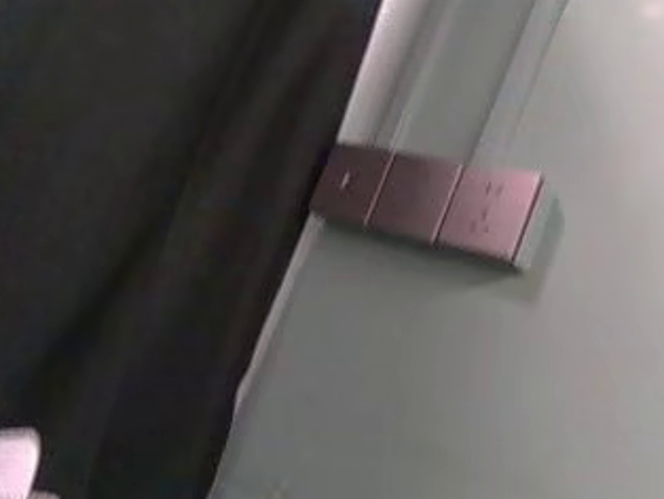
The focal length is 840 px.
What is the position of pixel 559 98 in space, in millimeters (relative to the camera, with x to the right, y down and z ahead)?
(228, -152, 813)

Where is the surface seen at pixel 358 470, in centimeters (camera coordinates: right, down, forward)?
(2.6, 21.0, 79.8)

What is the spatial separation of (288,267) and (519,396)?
30.9 centimetres

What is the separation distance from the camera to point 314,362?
87.3 cm

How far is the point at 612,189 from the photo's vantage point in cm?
74.6

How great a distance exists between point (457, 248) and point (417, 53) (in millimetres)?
284

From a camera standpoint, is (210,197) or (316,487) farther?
(210,197)

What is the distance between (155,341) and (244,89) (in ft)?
0.909

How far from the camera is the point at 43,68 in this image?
0.791m

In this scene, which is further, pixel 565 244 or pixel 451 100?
pixel 451 100

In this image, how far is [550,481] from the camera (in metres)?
0.687

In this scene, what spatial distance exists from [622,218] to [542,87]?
17.7 centimetres

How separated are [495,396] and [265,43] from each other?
0.445m

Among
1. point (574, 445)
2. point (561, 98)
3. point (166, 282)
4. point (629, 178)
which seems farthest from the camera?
point (166, 282)

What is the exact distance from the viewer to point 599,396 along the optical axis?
0.687 meters

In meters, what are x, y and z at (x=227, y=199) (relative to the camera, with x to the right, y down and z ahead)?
(-0.108, -0.053, 0.898)

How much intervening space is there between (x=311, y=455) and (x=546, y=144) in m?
0.385

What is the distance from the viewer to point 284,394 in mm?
881

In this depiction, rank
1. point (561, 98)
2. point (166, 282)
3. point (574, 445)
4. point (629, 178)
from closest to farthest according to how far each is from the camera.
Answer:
point (574, 445) < point (629, 178) < point (561, 98) < point (166, 282)

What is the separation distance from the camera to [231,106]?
0.892 metres

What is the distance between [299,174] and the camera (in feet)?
3.017

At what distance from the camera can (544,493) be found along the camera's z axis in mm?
687

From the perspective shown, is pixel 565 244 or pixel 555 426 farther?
pixel 565 244
